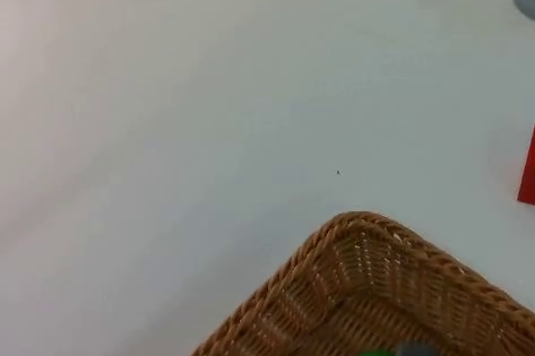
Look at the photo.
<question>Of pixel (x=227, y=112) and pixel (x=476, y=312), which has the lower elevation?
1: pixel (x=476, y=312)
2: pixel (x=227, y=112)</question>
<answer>2</answer>
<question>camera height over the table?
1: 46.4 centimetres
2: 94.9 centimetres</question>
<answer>1</answer>
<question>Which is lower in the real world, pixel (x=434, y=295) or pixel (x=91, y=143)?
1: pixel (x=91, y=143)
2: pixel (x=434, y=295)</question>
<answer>1</answer>
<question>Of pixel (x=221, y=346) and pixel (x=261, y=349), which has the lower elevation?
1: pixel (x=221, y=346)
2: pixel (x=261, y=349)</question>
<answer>2</answer>
